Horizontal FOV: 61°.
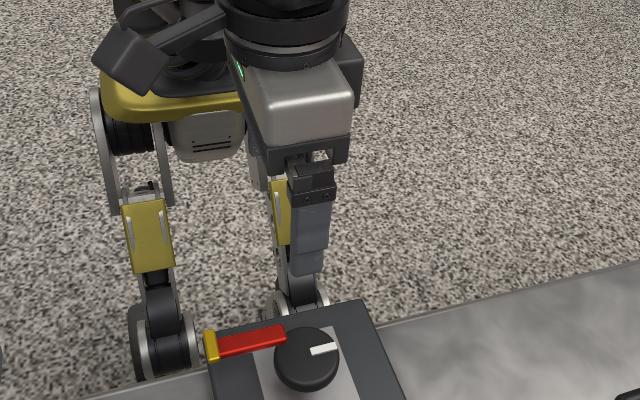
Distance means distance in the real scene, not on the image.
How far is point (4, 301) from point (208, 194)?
0.650 metres

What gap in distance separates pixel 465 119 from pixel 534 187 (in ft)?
1.367

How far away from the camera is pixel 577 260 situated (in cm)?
172.5

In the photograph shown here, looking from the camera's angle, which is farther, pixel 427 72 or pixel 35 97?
pixel 427 72

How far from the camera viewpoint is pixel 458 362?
486mm

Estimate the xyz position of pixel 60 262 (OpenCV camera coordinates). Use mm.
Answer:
(-740, 178, 1560)

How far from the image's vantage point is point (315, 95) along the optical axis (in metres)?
0.270

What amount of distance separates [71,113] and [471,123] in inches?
60.38

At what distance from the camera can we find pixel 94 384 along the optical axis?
1.321m

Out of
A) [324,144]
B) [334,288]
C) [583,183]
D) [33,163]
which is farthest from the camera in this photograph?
[583,183]

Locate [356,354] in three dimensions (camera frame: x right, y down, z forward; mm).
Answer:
(31, 132, 468)

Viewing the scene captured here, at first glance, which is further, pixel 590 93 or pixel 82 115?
pixel 590 93

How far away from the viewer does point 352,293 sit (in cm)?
156.8

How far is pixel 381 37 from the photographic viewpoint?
8.556ft

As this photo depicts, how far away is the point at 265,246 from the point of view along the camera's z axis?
65.42 inches

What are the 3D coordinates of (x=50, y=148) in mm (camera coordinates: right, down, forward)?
(-929, -177, 1885)

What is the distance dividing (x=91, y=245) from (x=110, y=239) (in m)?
0.055

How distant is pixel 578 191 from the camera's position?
6.410ft

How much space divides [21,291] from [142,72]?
1458 mm

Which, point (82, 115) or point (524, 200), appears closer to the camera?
point (524, 200)

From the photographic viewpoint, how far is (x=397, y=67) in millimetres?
2433

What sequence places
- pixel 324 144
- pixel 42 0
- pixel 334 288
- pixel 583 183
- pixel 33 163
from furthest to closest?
pixel 42 0 > pixel 583 183 > pixel 33 163 > pixel 334 288 > pixel 324 144

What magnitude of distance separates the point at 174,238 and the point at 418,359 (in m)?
1.283
